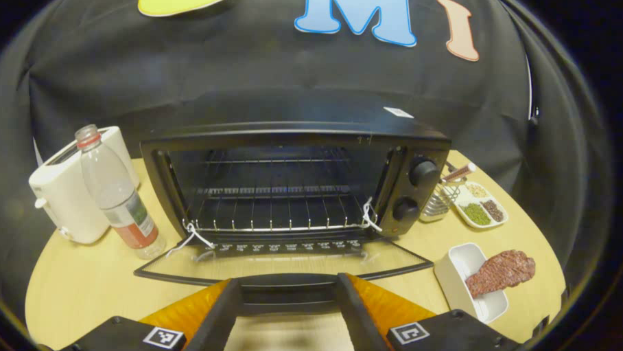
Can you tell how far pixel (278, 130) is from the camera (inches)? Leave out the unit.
7.5
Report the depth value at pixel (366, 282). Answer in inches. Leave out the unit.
5.0
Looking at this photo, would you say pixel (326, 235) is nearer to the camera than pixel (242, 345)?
no
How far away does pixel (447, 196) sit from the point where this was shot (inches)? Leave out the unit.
13.3
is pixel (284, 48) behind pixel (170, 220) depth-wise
yes
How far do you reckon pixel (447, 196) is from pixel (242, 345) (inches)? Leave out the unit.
15.7
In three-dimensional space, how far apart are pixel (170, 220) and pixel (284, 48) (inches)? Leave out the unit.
18.9
